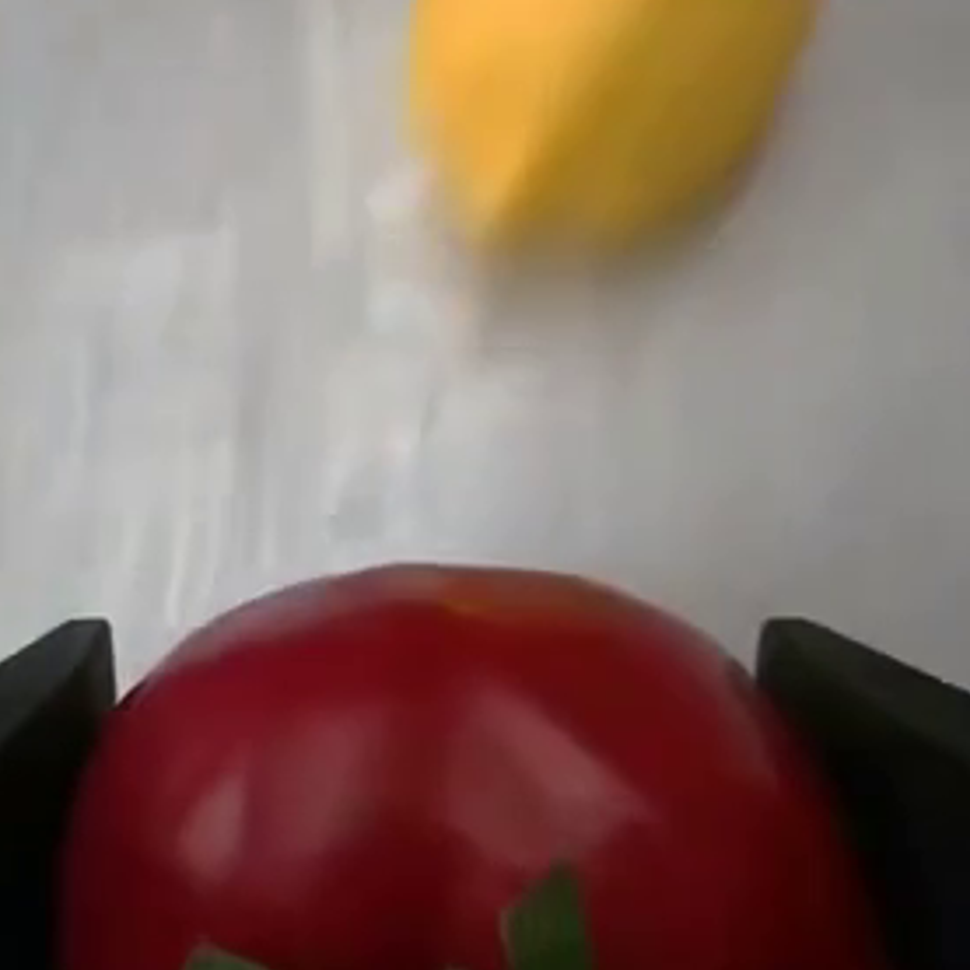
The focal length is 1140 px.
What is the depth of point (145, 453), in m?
0.183
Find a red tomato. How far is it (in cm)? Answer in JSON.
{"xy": [432, 824], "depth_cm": 6.9}
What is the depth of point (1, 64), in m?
0.201
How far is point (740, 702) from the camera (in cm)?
8.0
